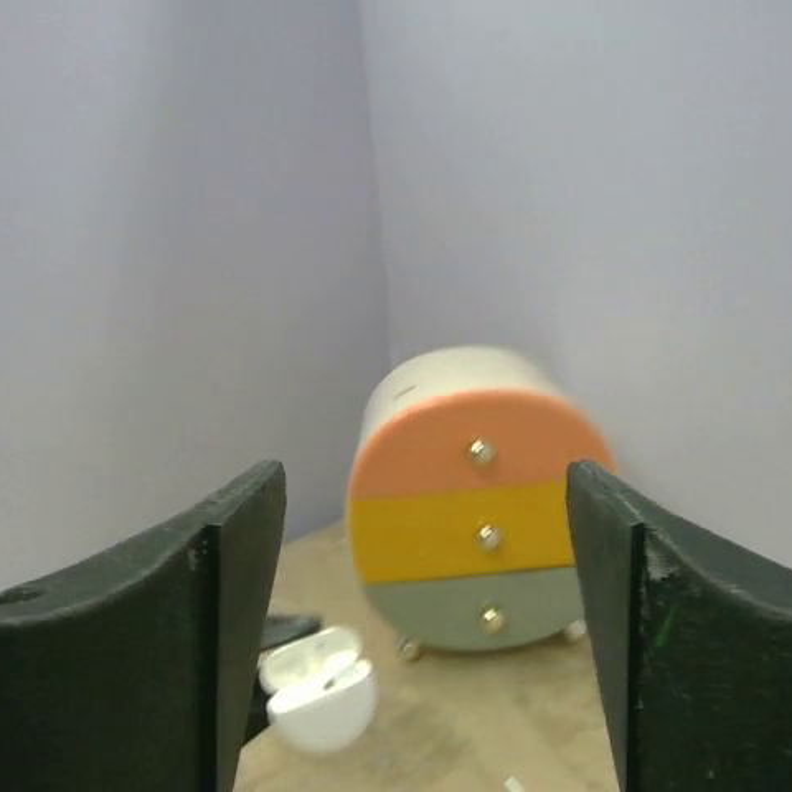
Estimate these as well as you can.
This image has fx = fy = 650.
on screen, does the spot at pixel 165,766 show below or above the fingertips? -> Below
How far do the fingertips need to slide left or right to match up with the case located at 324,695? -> Left 4.7 centimeters
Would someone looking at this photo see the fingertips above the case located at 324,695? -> Yes
